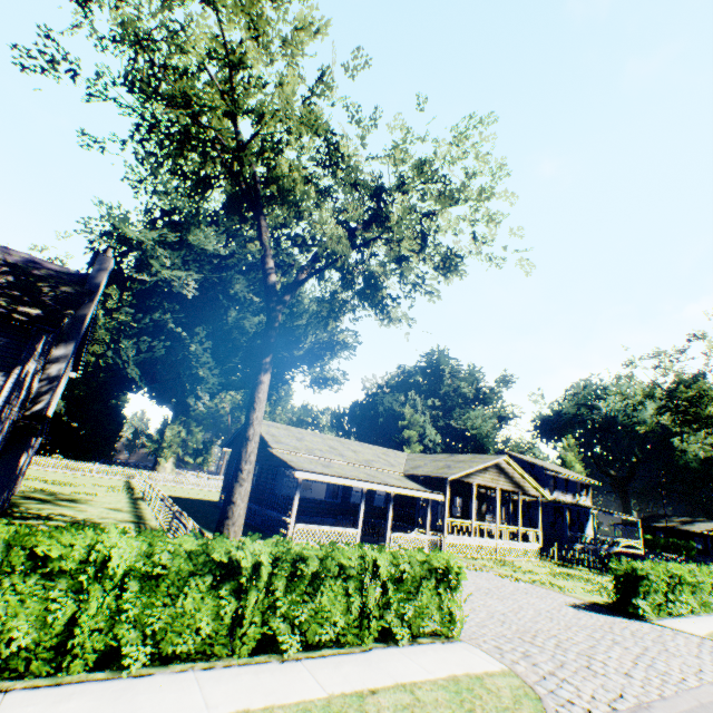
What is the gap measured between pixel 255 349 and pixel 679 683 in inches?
2016

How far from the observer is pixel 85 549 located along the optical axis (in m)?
5.33

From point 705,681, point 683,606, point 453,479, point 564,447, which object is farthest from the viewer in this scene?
point 564,447

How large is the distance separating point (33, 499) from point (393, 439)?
132 ft

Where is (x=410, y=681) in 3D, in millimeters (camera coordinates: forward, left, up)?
(6152, -932, -5604)

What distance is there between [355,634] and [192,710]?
3.39 meters

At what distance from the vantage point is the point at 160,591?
5473 mm

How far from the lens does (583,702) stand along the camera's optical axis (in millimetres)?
6516

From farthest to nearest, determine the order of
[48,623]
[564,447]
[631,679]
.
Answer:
[564,447]
[631,679]
[48,623]

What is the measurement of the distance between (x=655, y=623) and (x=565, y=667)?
8.66m

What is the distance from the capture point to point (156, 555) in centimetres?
564

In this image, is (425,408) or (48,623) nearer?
(48,623)

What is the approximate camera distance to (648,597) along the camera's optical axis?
44.7 ft

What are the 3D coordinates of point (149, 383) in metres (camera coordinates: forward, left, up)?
(42.16, 24.44, -3.23)

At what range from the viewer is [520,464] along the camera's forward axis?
43.9 m

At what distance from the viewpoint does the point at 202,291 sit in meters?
44.6

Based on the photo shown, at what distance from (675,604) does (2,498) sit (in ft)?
90.4

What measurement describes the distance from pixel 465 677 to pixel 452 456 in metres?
23.0

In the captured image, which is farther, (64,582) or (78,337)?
(78,337)

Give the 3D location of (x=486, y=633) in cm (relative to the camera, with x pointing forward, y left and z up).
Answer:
(938, -341, -728)

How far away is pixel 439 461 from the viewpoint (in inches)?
1078

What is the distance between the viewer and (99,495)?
23859 mm

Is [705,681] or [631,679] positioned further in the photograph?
[705,681]
